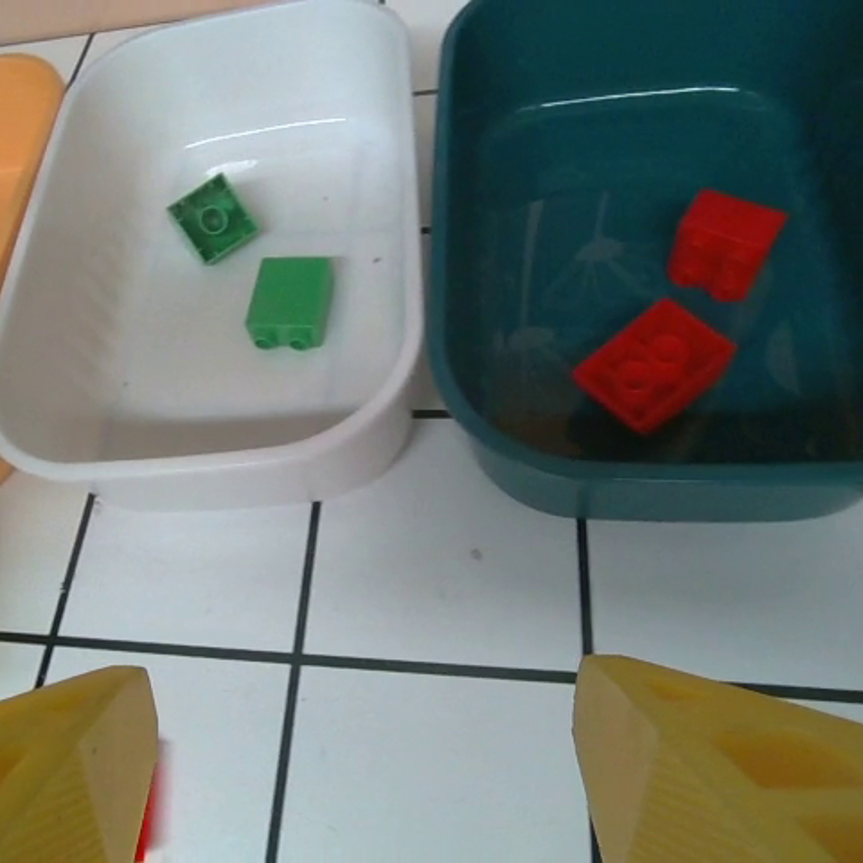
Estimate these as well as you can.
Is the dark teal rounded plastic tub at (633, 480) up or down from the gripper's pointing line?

down

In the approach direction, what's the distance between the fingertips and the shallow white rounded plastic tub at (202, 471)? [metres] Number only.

0.127

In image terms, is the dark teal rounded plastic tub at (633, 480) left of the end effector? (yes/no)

No

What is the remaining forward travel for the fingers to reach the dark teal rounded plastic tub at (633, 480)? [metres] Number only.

0.100

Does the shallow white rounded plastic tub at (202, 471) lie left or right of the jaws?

left

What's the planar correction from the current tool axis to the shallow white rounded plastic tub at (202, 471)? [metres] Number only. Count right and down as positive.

[-0.047, 0.036]

